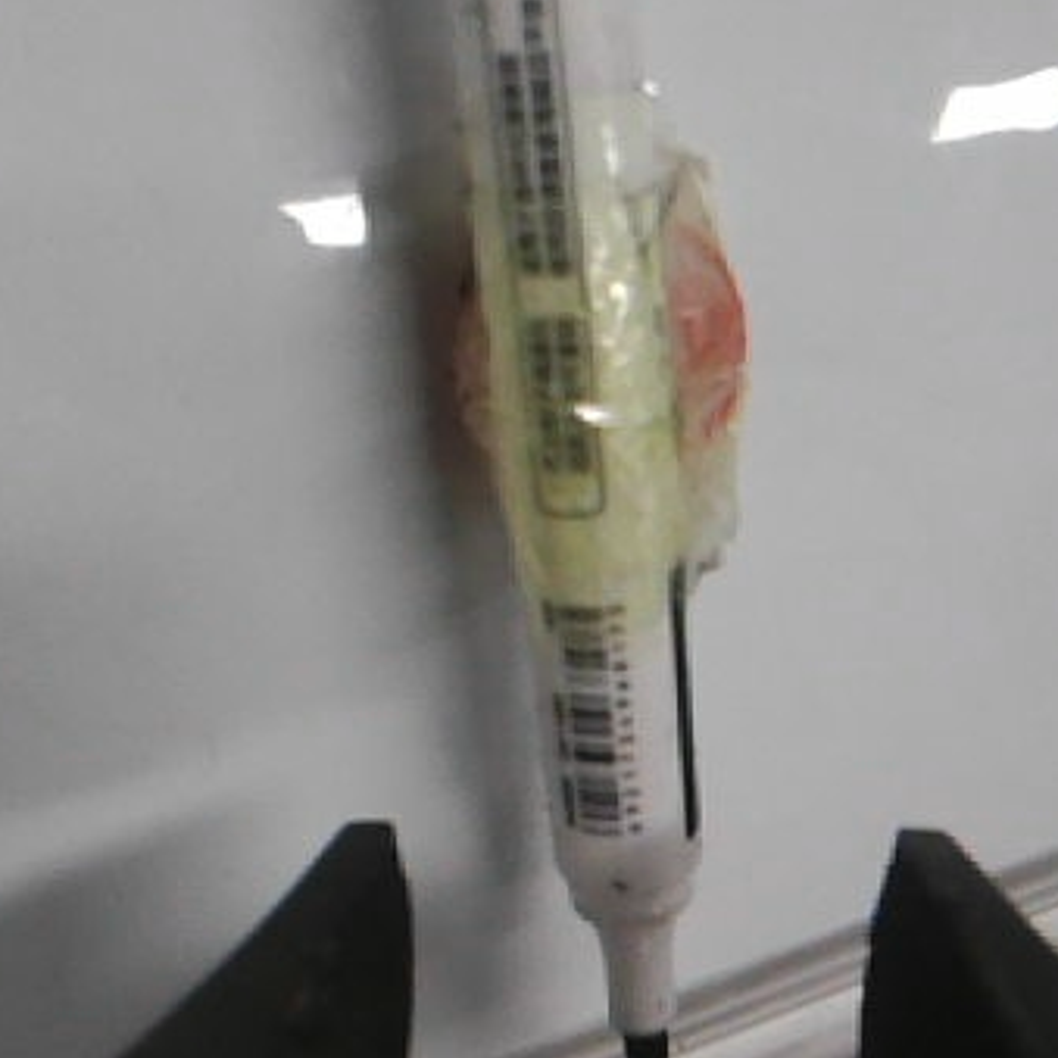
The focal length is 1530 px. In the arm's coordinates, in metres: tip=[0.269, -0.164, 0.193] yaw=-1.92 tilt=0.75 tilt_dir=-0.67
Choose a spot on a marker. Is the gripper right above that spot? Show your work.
Marker: at (572, 157)
Where the gripper would land: (464, 972)
Offset right in the picture ≈ -0.010 m (measured in the arm's xy plane; from this camera angle, the point appears right of the landing spot)
Offset up in the picture ≈ 0.062 m
Picture right, in the arm's axes = (cos(yaw), sin(yaw)) = (cos(-1.92), sin(-1.92)) = (-0.342, -0.940)
Picture up, in the arm's axes = (-sin(yaw), cos(yaw)) = (0.940, -0.342)
Move = offset right × picture right + offset up × picture up = -0.010 × (-0.342, -0.940) + 0.062 × (0.940, -0.342) = (0.062, -0.012) m
Target = tip + move = (0.269, -0.164) + (0.062, -0.012) = (0.331, -0.176) m
Distance to move = √(0.062² + (-0.012)²) = 0.063 m
Lined up (within 0.02 m)? 0.063 ≥ 0.02, so no
